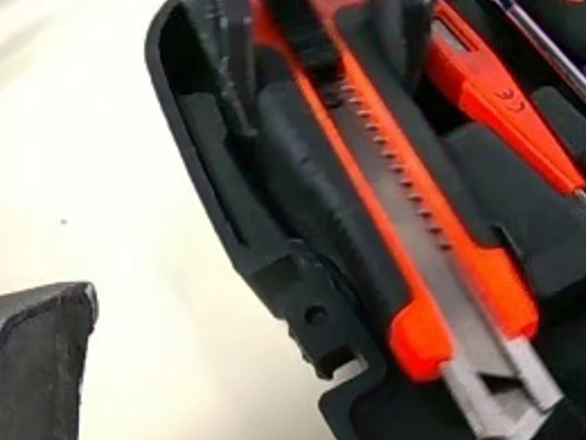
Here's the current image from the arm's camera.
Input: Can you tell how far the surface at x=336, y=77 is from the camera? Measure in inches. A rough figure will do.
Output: Around 9 inches
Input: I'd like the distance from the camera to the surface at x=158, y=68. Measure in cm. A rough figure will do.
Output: Around 25 centimeters
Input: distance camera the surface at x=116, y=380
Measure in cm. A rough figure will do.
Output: Around 23 centimeters
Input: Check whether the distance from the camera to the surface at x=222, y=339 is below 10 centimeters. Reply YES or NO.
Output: NO
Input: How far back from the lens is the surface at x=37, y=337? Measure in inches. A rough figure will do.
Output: Around 3 inches
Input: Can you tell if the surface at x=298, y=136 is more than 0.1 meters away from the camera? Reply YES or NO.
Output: YES
